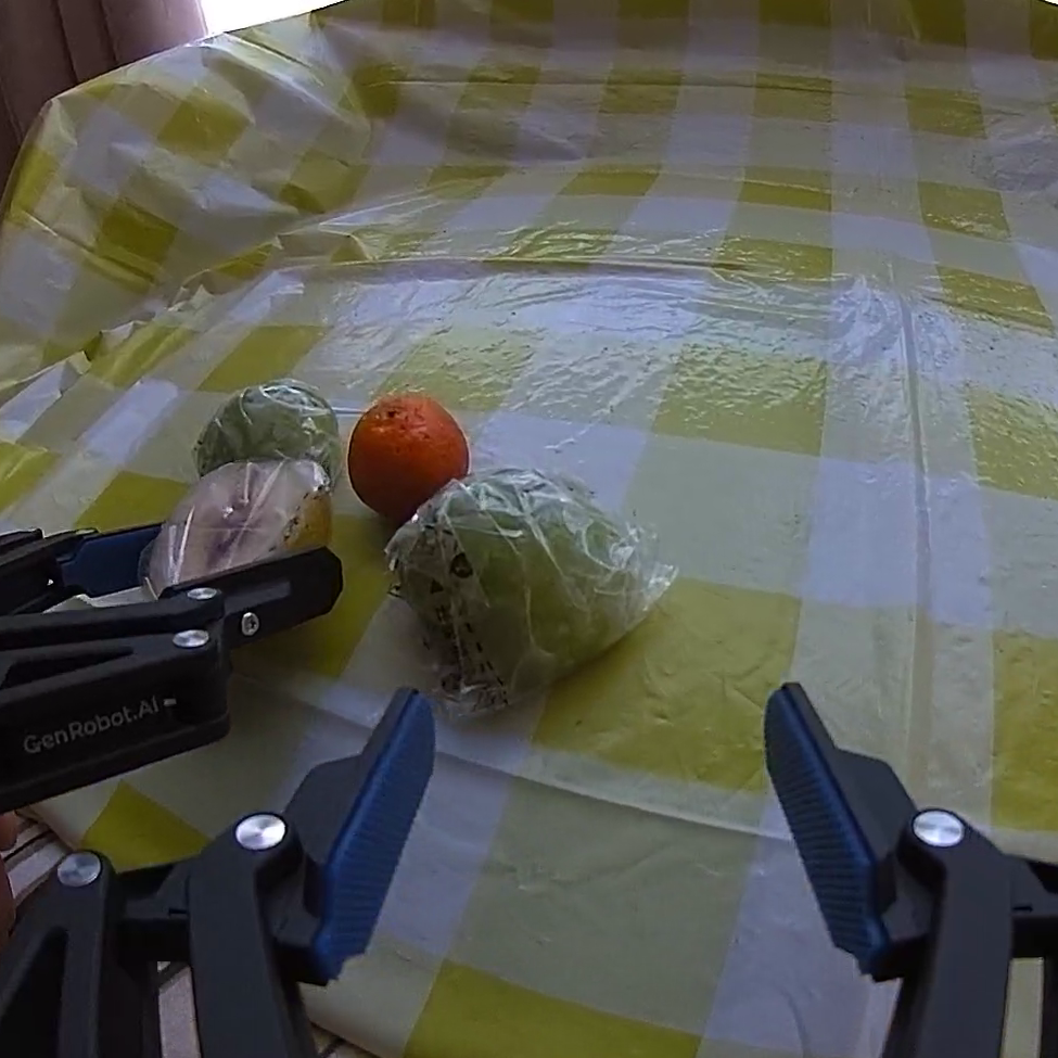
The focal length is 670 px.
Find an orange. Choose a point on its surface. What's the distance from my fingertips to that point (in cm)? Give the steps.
Where the fingertips would meet: pixel (608, 719), depth ≈ 12.9 cm
Orange: pixel (408, 444), depth ≈ 18.5 cm
Forward = object depth - fingertip depth = 18.5 - 12.9 = 5.6 cm
Right of the fingertips ≈ -5.7 cm
Down from the fingertips ≈ -6.2 cm
Straight-line distance = √(forward² + right² + down²) = √(5.6² + (-5.7)² + (-6.2)²) = 10.1 cm
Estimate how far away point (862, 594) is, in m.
0.17
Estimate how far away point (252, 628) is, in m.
0.14
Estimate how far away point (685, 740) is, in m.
0.15
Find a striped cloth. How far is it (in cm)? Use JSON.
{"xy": [1023, 380], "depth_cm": 22.5}
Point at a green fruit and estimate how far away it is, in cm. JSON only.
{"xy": [517, 576], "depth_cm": 14.8}
